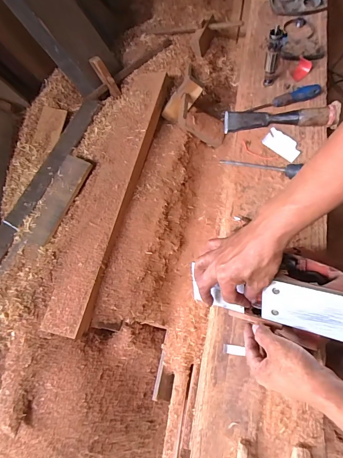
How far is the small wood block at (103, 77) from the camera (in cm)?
95.8
